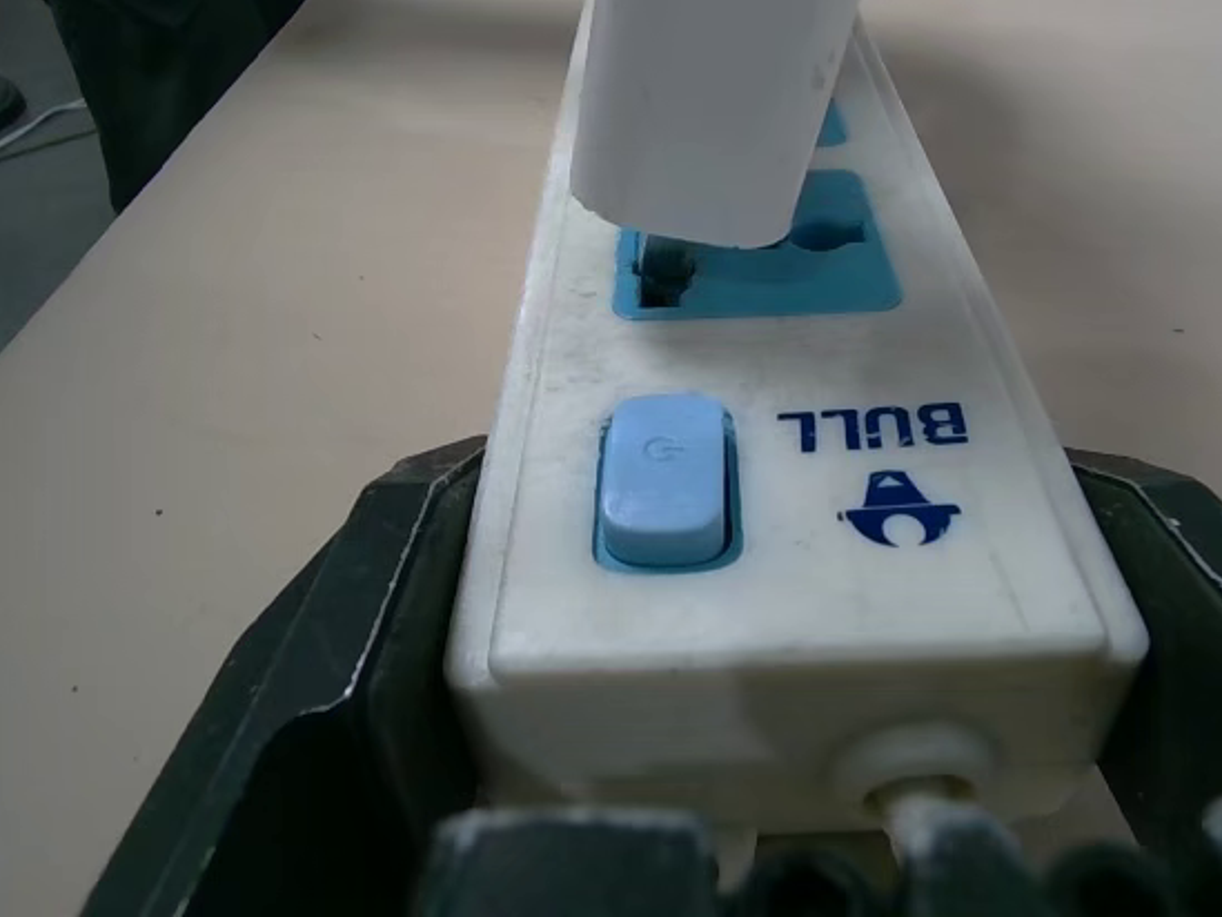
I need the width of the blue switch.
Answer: Roughly 1.2cm.
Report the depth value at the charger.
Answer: Roughly 6.9cm.
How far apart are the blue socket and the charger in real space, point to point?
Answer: Roughly 3.4cm.
